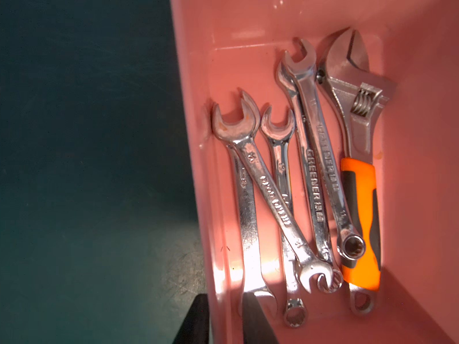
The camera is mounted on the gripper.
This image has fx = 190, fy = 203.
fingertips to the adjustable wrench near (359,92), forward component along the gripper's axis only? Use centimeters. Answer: 7.9
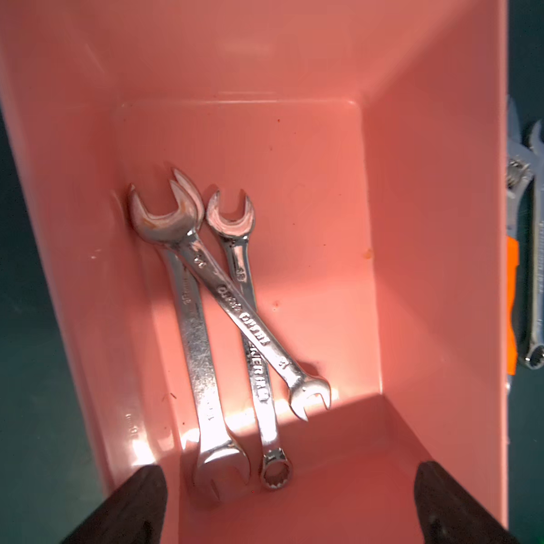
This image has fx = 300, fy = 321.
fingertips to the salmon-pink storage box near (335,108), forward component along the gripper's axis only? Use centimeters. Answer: 13.8
